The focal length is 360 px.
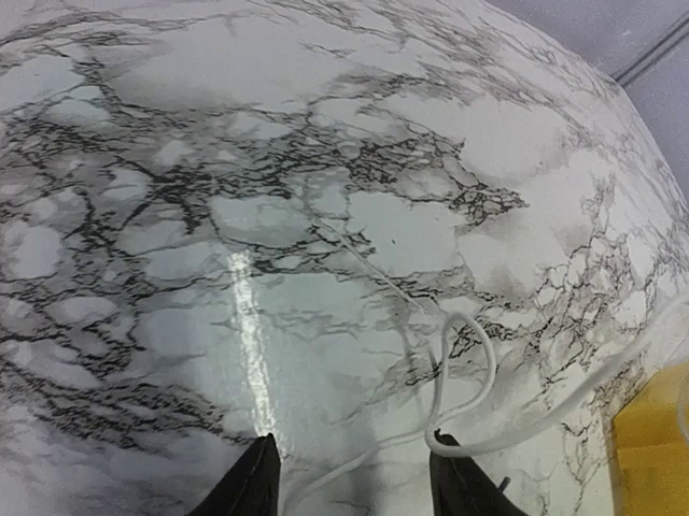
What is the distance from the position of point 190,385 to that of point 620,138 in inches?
20.92

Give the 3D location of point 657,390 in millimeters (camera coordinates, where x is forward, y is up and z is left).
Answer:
(177, -86, -209)

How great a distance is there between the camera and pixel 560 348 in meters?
0.177

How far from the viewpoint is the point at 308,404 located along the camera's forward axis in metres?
0.120

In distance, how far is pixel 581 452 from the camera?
0.520 ft

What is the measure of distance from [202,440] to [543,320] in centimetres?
17.3

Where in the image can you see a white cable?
(492, 368)

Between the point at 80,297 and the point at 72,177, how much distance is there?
5.0 cm

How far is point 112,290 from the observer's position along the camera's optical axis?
0.107m

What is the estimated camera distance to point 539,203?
0.218 meters

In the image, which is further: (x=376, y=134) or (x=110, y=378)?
(x=376, y=134)

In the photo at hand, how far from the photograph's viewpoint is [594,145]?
0.310 m

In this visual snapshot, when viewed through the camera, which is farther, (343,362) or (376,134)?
(376,134)

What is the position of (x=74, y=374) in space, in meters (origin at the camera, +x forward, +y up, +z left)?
(0.092, -0.036, 0.091)

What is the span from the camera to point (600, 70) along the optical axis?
1.626 ft

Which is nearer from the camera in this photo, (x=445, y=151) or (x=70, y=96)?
(x=70, y=96)

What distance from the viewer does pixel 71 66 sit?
0.127 metres

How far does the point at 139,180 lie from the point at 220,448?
104 mm
